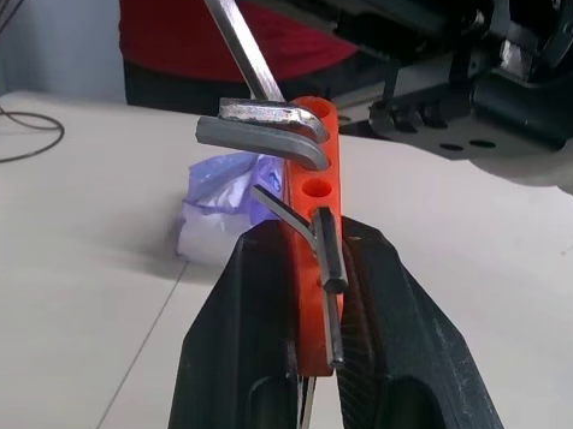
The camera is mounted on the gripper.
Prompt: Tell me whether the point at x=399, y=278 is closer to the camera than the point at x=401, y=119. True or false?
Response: true

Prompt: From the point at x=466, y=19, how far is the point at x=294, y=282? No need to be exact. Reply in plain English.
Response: The actual distance between the point at x=466, y=19 and the point at x=294, y=282 is close to 2in.

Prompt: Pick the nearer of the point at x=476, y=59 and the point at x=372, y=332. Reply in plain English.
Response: Of the point at x=476, y=59 and the point at x=372, y=332, the shallower in depth is the point at x=372, y=332.

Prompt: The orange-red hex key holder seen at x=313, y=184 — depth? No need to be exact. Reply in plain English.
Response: The depth of the orange-red hex key holder seen at x=313, y=184 is 3in.

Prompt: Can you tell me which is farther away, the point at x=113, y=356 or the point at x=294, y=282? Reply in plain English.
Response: Comparing the point at x=294, y=282 and the point at x=113, y=356, the more distant object is the point at x=113, y=356.

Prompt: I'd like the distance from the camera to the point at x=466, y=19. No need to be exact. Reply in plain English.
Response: Seen from the camera, the point at x=466, y=19 lies at a depth of 3in.

